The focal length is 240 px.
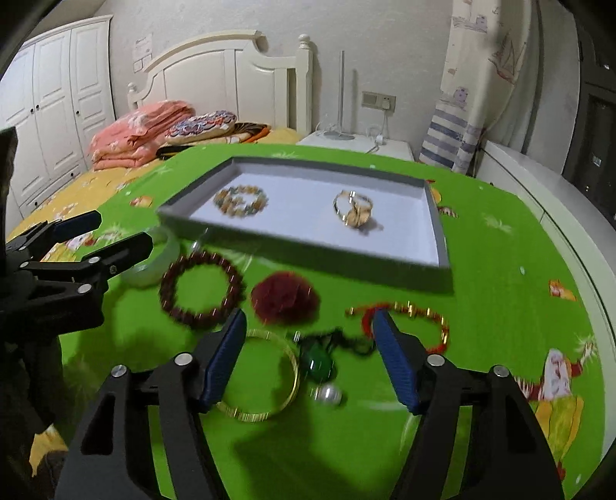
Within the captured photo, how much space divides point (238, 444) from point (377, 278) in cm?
15.7

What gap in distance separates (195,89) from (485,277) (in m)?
1.706

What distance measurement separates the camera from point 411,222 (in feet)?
0.844

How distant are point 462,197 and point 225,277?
36.1cm

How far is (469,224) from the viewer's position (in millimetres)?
261

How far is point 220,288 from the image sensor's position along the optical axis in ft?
0.618

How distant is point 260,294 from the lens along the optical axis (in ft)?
0.558

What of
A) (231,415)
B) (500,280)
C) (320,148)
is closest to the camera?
(231,415)

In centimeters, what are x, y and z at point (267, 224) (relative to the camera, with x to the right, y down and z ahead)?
(-4.5, -3.2, 25.1)

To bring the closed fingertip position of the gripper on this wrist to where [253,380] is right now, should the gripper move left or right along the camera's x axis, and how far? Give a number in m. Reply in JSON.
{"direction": "left", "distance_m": 0.037}

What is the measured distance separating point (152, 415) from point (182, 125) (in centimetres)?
118.2

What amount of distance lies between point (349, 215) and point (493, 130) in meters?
0.692

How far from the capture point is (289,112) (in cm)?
114.2

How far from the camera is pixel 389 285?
0.187 m

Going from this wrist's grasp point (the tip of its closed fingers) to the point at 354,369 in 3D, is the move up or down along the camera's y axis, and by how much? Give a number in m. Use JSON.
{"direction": "down", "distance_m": 0.037}

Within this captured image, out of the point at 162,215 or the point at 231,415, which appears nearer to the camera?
the point at 231,415

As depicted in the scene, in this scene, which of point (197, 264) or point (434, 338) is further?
point (197, 264)

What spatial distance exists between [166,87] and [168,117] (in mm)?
402

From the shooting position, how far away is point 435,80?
2.678 feet

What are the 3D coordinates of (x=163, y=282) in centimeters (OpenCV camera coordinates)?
(-13.0, 2.5, 18.2)

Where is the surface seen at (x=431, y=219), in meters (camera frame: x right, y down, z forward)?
(0.132, -0.038, 0.233)

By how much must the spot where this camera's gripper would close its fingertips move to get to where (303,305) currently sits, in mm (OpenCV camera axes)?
(-6, 0, 36)

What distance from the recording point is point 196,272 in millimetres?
201

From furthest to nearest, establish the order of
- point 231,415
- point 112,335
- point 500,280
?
1. point 500,280
2. point 112,335
3. point 231,415

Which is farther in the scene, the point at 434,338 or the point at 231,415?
the point at 434,338

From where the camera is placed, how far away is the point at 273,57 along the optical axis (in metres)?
0.924

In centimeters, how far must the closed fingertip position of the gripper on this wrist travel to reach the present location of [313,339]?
3.0
